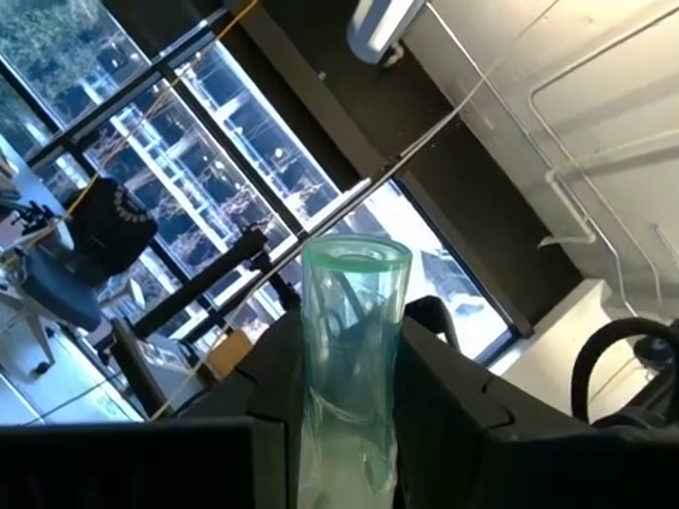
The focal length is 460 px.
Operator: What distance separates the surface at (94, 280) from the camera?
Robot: Looks like 271.1 centimeters.
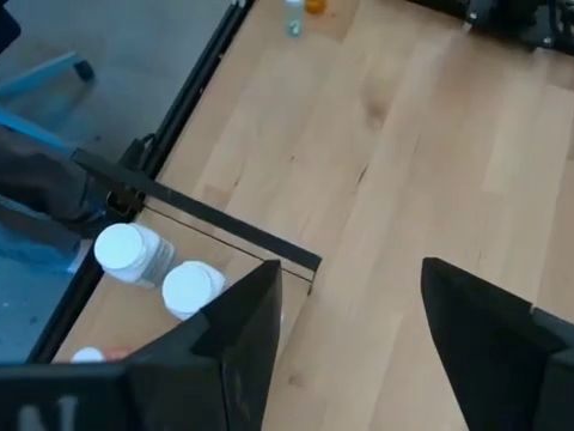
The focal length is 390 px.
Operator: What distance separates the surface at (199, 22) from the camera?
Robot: Looks like 157.0 centimeters.
